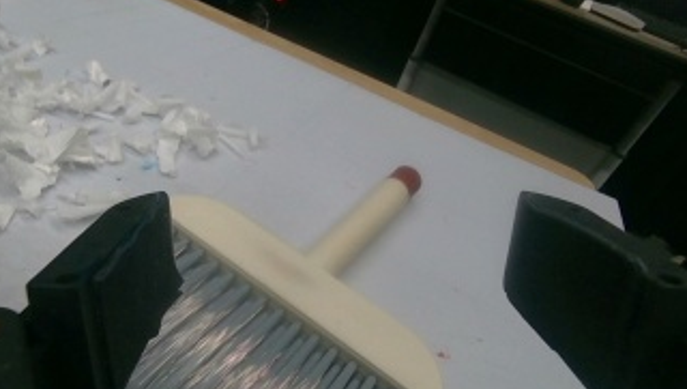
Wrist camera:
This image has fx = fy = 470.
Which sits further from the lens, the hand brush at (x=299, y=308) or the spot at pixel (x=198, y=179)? The spot at pixel (x=198, y=179)
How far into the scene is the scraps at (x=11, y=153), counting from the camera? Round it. 10 inches
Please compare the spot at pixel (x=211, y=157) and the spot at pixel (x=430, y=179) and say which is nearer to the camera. The spot at pixel (x=211, y=157)
